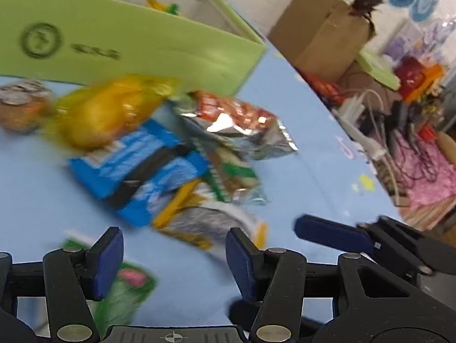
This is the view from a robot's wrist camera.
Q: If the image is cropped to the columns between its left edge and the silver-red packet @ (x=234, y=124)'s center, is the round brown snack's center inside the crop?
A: yes
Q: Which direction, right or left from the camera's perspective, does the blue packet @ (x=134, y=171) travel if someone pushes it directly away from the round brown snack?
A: right
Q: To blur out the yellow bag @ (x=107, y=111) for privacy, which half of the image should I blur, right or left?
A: left
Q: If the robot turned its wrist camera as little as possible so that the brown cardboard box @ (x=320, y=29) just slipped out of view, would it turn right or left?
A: left
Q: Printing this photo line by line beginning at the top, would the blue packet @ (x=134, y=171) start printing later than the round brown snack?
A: yes
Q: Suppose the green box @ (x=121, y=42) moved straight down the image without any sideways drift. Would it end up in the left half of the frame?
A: yes
